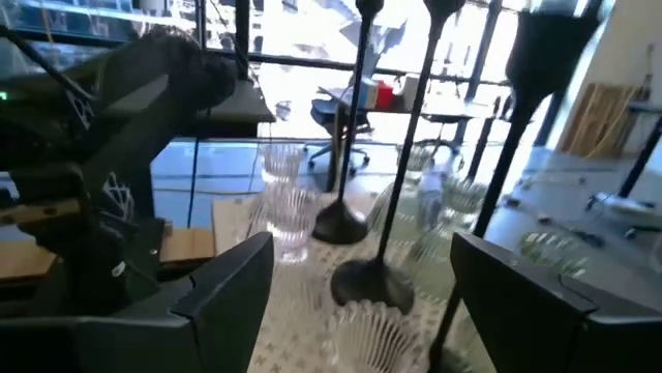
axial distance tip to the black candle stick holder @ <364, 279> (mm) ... 115
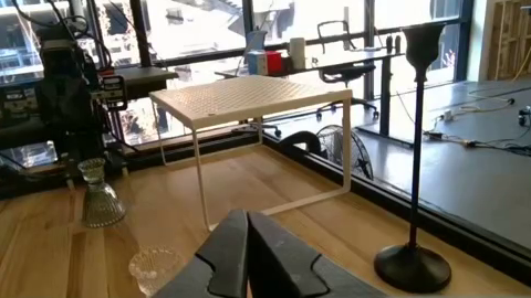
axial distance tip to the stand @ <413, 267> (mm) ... 192
